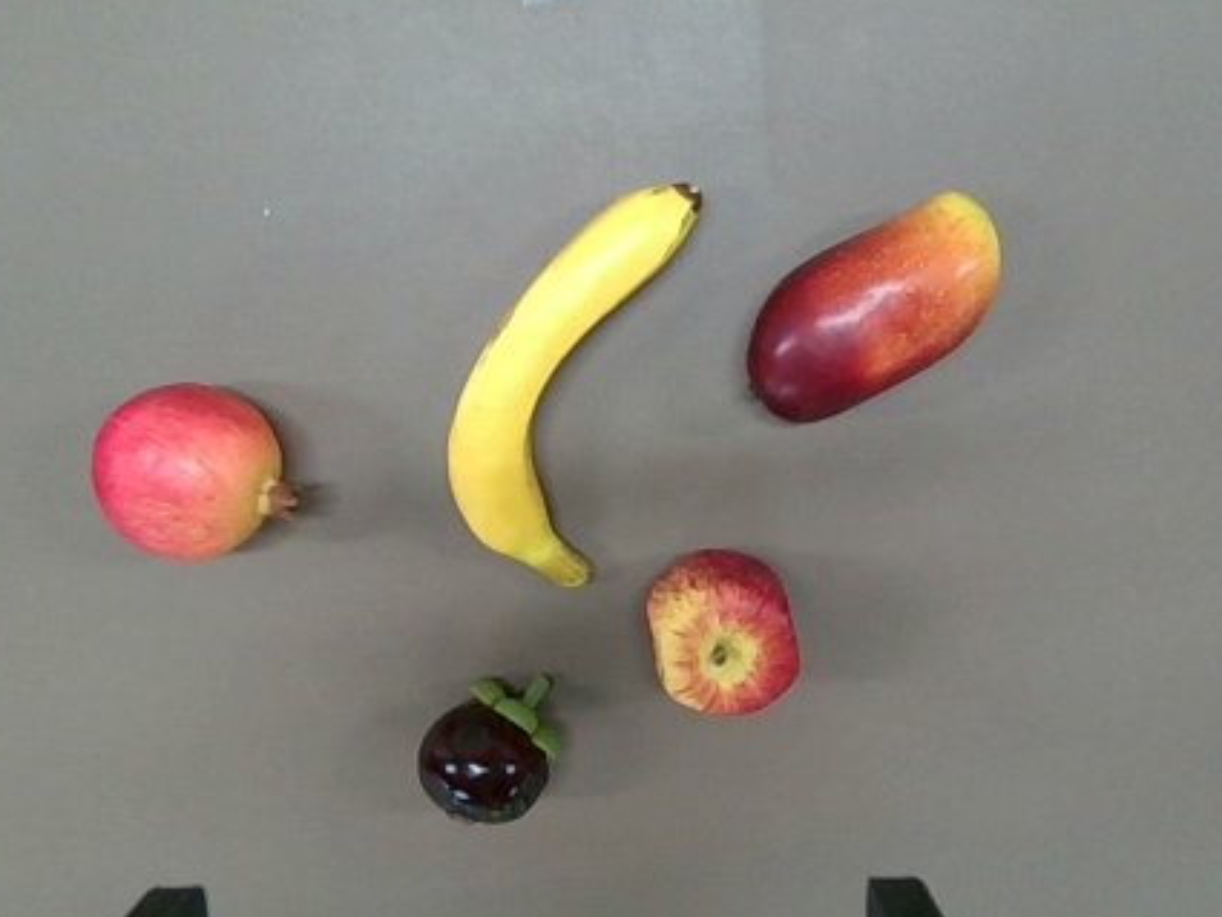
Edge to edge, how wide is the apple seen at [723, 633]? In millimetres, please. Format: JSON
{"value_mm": 61}
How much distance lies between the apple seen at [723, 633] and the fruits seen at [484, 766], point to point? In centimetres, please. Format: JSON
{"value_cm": 12.8}
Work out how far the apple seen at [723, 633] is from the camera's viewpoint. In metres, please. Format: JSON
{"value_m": 0.478}
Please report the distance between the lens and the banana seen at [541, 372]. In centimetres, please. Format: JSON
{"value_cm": 48.1}
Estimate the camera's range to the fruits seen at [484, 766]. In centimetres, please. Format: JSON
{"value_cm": 50.9}
